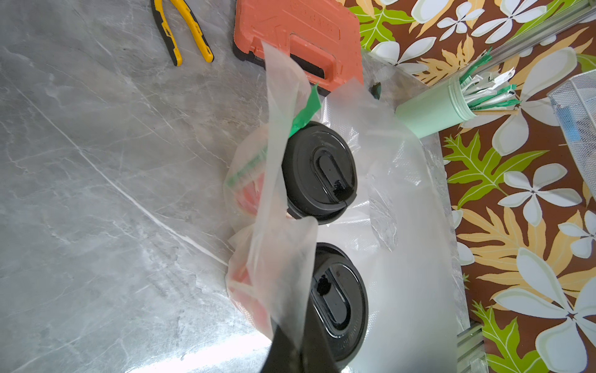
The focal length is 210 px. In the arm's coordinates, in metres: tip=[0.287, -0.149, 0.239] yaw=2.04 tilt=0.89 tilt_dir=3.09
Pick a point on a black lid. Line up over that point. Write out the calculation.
Black lid: at (317, 165)
Spot straight below the gripper: (208, 265)
Error right in the picture ≈ 0.048 m
Error up in the picture ≈ 0.086 m
Picture right, in the arm's axes = (cos(yaw), sin(yaw)) = (cos(2.04), sin(2.04)) = (-0.452, 0.892)
Picture up, in the arm's axes = (-sin(yaw), cos(yaw)) = (-0.892, -0.452)
Move = error right × picture right + error up × picture up = 0.048 × (-0.452, 0.892) + 0.086 × (-0.892, -0.452) = (-0.098, 0.004) m
Target = tip + move = (0.287, -0.149) + (-0.098, 0.004) = (0.189, -0.145) m
Length of the move = √((-0.098)² + 0.004²) = 0.098 m
Already lined up (within 0.02 m)? 0.098 ≥ 0.02, so no
